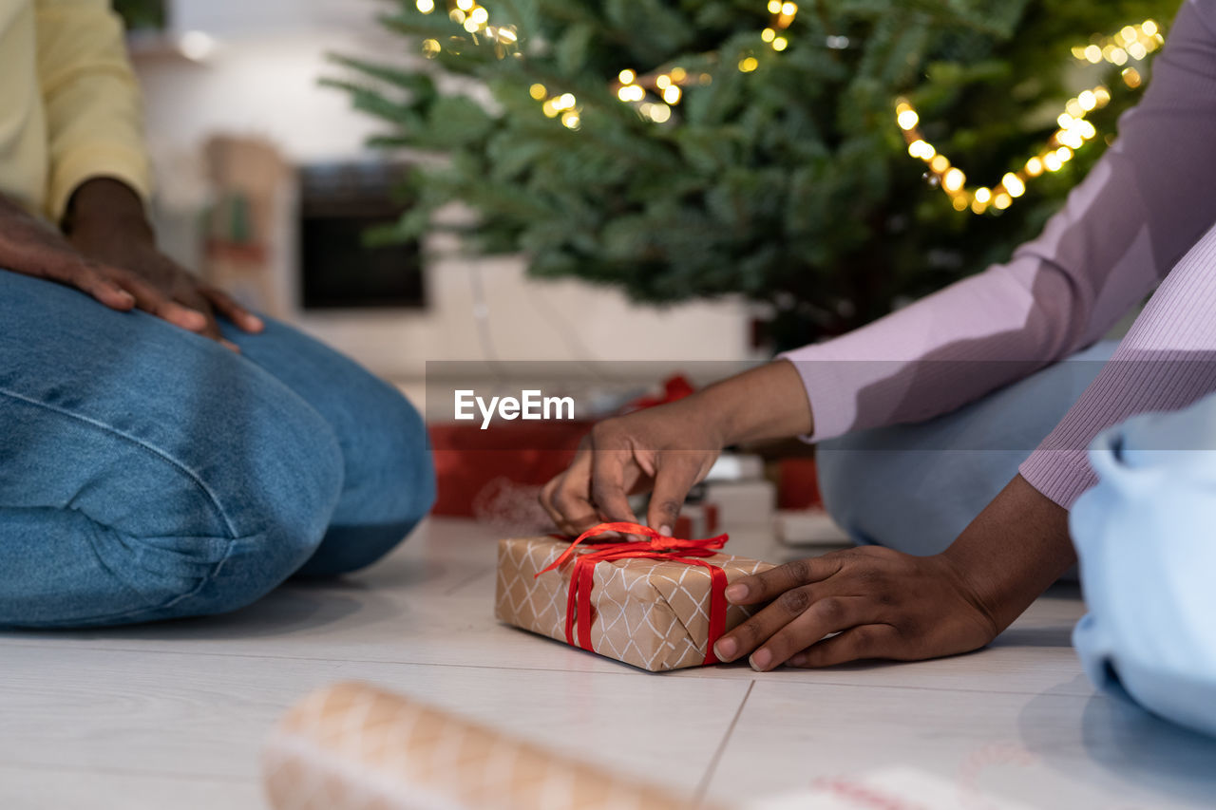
<question>Find the depth of the red ribbon seen at (643, 553). Tell me briefly.</question>
<answer>Somewhere near 98.7 centimeters.</answer>
